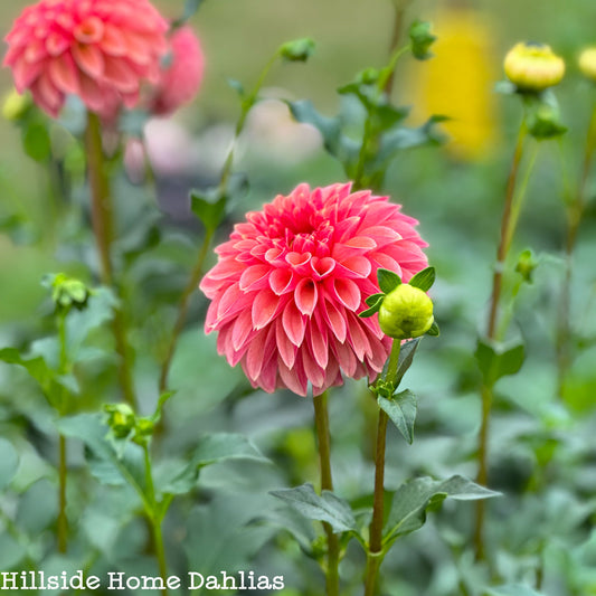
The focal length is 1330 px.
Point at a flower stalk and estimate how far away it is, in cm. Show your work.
Location: (105, 244)
Edges: (90, 112), (132, 405)
Apparent span = sqrt((132 - 90)^2 + (405 - 112)^2) = 296 px
Actual span: about 19.2 cm
Depth = focal length * actual span / apparent span = 1330 * 19.2 / 296 = 86.3 cm
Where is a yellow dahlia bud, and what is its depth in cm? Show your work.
Location: (533, 66)
Edges: (504, 60), (564, 73)
Apparent span = sqrt((564 - 504)^2 + (73 - 60)^2) = 61 px
Actual span: about 3.3 cm
Depth = focal length * actual span / apparent span = 1330 * 3.3 / 61 = 72.0 cm
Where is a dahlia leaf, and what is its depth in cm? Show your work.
Location: (426, 501)
Edges: (385, 524), (473, 482)
Apparent span = sqrt((473 - 385)^2 + (524 - 482)^2) = 98 px
Actual span: about 4.8 cm
Depth = focal length * actual span / apparent span = 1330 * 4.8 / 98 = 65.1 cm
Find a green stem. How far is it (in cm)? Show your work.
Location: (491, 325)
Edges: (478, 557), (524, 117)
Apparent span = sqrt((524 - 478)^2 + (557 - 117)^2) = 442 px
Actual span: about 25.4 cm
Depth = focal length * actual span / apparent span = 1330 * 25.4 / 442 = 76.4 cm
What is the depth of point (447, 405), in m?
0.945
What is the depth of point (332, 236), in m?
0.624
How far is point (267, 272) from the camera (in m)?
0.618
